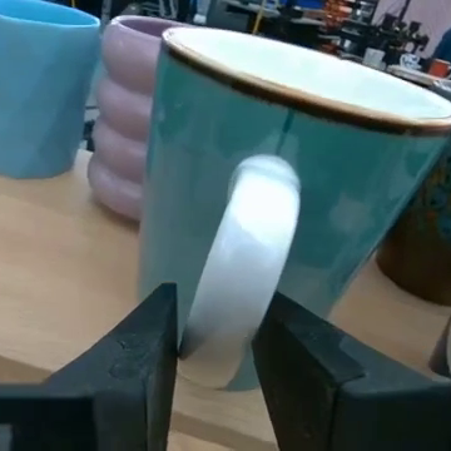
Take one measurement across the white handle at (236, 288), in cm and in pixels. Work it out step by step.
Actual span ≈ 5.4 cm
Endpoints: (206, 384), (279, 158)
Span in pixels = √((279 - 206)² + (384 - 158)²) = 237 px
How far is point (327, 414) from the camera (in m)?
0.063
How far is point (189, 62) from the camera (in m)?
0.096
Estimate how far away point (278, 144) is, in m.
0.092
